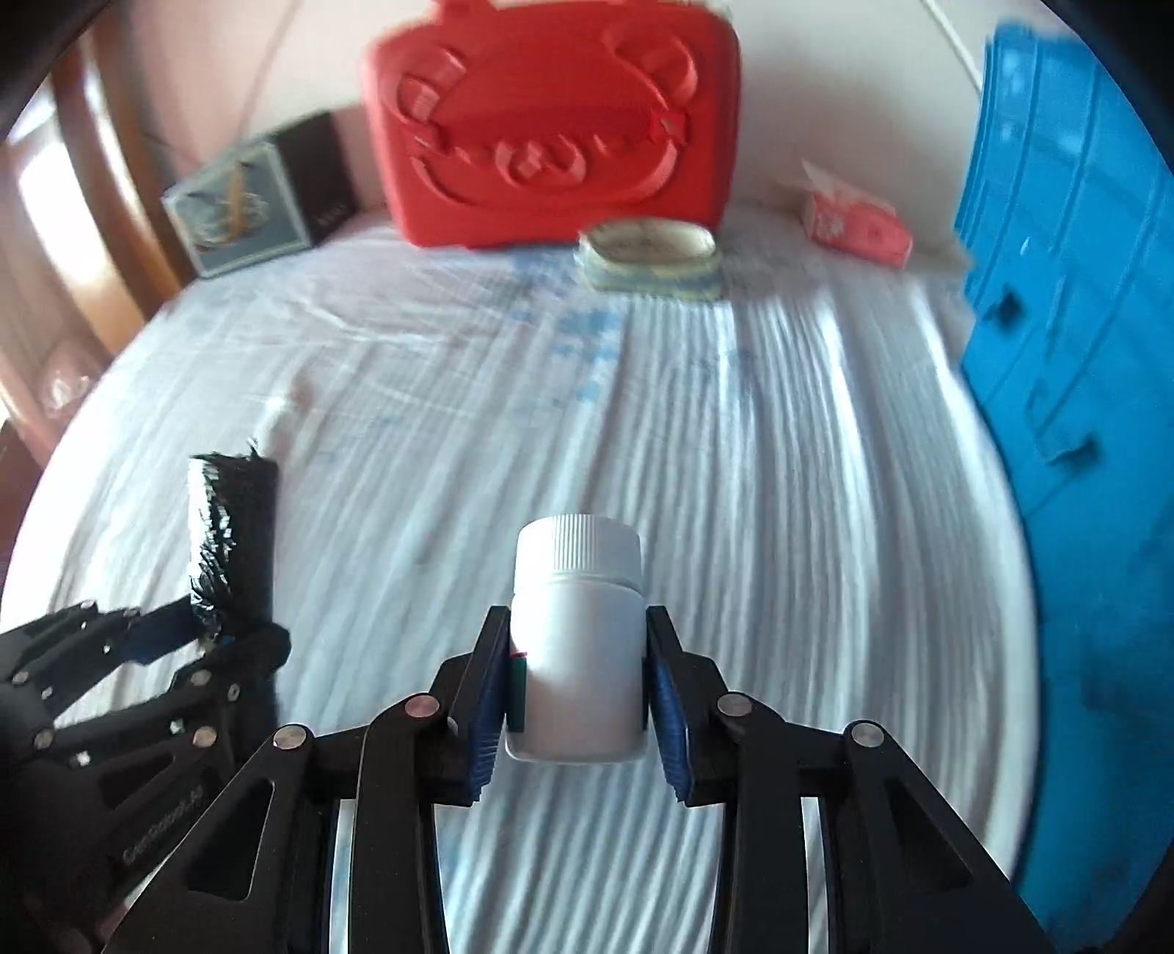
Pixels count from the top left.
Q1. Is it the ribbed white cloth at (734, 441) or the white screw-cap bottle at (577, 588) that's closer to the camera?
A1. The white screw-cap bottle

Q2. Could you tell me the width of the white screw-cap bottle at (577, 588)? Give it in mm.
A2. About 31 millimetres

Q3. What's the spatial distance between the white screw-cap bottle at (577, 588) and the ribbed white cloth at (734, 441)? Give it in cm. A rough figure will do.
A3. About 16 centimetres

